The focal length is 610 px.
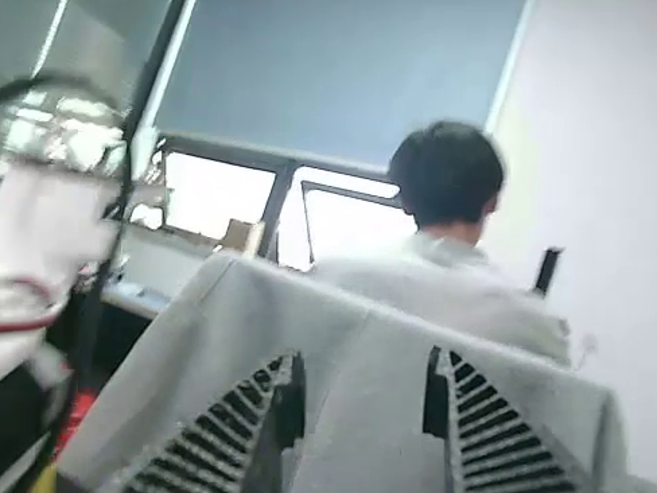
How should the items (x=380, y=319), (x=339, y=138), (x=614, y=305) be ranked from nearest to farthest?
(x=380, y=319), (x=614, y=305), (x=339, y=138)

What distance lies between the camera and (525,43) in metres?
2.266

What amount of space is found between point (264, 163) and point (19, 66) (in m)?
1.291

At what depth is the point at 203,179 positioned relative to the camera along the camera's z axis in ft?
9.361

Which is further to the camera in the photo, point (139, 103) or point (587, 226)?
point (139, 103)

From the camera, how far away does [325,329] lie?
0.643m

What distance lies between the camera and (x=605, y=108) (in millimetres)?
2076

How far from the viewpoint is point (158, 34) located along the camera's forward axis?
10.631ft

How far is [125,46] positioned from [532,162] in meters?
2.152

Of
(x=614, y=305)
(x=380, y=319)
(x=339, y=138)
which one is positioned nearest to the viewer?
(x=380, y=319)

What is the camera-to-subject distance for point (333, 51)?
2.680 m

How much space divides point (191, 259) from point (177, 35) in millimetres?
1234

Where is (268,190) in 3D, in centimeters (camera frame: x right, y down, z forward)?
(-26.0, -24.2, 265.9)

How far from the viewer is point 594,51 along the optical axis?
2.133 m

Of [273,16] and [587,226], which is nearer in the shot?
[587,226]

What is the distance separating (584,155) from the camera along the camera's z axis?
81.66 inches

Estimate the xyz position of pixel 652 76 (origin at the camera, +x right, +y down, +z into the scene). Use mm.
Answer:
(1083, -570, 2022)

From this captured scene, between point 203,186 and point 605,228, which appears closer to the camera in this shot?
point 605,228

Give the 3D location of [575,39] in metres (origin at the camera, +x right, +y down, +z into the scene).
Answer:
(0.885, -0.740, 2.177)

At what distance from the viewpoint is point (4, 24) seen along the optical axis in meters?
2.904

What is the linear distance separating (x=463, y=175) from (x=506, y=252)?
1320 millimetres

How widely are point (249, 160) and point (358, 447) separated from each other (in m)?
2.267

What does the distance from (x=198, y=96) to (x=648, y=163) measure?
2.013 m
